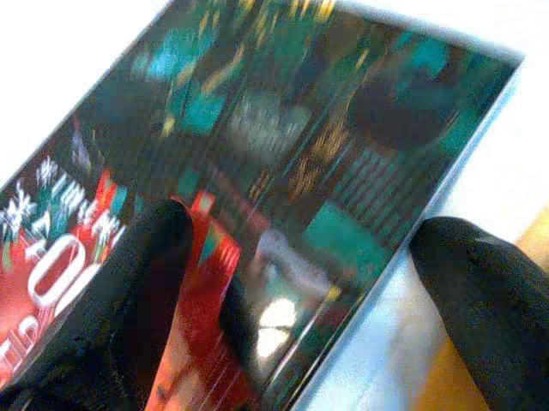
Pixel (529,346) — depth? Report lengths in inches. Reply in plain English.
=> The distance between the lens and pixel (529,346) is 2.4 in.
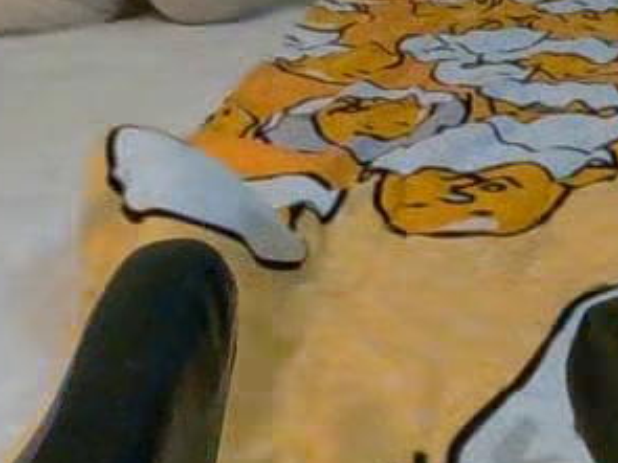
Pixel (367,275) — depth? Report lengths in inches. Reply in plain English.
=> The distance between the lens and pixel (367,275) is 17.8 in.
